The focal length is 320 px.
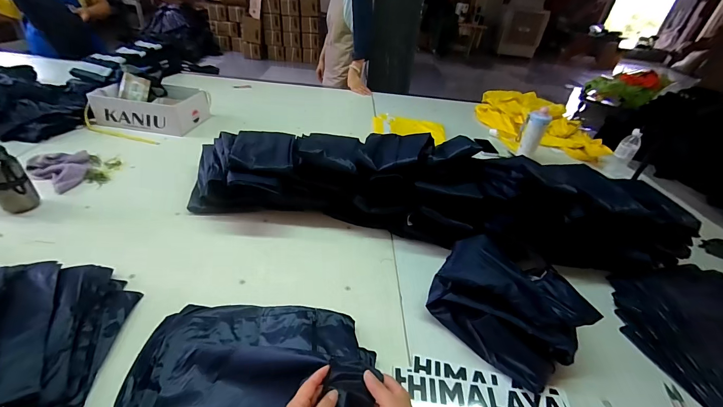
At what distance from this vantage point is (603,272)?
86.3 cm

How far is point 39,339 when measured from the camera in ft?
1.634

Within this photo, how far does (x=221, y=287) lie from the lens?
700 millimetres

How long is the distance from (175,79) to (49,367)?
176.5 centimetres

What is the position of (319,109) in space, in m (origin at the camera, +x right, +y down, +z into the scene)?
(-0.223, -0.498, 1.689)

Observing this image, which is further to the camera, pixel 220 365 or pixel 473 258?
pixel 473 258

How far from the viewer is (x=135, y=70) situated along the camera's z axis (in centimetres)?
124.8

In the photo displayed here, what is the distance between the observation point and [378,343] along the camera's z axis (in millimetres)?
638

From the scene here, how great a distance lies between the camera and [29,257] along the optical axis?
70.2 centimetres

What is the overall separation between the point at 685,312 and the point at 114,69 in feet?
7.375

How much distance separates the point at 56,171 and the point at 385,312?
1.030m

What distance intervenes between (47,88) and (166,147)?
0.693 m

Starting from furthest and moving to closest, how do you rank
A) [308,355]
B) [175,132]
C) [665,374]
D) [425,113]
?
[425,113] → [175,132] → [665,374] → [308,355]

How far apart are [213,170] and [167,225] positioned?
0.192 m

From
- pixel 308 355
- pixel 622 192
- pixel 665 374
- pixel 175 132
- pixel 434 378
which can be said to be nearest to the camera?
pixel 308 355

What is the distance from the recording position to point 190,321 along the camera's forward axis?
0.587 meters

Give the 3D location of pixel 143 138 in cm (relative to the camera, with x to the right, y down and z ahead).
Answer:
(-82.6, -24.5, 120.2)

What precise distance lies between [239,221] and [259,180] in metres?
0.152

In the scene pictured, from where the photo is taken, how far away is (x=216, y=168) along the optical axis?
33.22 inches

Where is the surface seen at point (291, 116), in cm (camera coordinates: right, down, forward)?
(-35.0, -43.4, 159.3)

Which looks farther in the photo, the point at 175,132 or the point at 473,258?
the point at 175,132

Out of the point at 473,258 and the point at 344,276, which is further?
the point at 344,276

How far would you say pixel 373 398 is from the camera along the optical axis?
1.471ft
